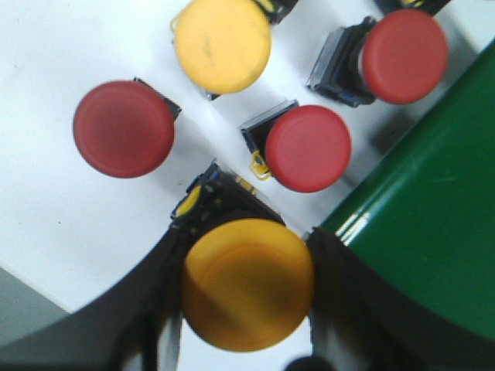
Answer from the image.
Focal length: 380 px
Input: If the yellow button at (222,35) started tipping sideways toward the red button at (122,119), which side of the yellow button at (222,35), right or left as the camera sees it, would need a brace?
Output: Left
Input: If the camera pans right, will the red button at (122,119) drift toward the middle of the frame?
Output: No
